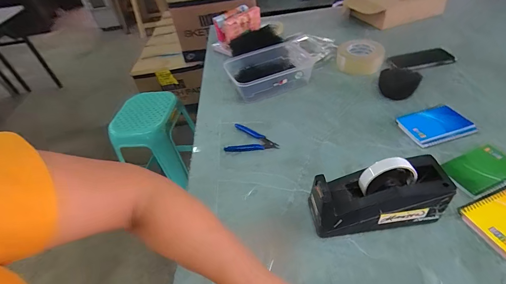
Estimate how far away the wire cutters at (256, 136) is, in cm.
65.3
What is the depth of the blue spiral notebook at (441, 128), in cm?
61.1
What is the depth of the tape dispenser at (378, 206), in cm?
44.2
